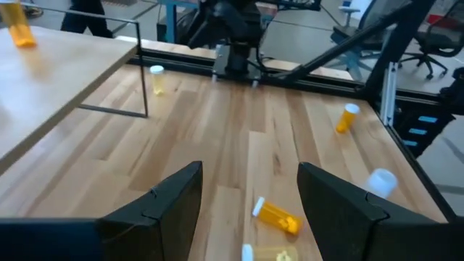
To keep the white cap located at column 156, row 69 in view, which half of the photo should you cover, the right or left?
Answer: right
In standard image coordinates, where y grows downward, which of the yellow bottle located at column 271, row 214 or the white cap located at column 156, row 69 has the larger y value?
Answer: the yellow bottle
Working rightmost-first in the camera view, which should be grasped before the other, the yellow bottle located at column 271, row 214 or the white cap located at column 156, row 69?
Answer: the yellow bottle
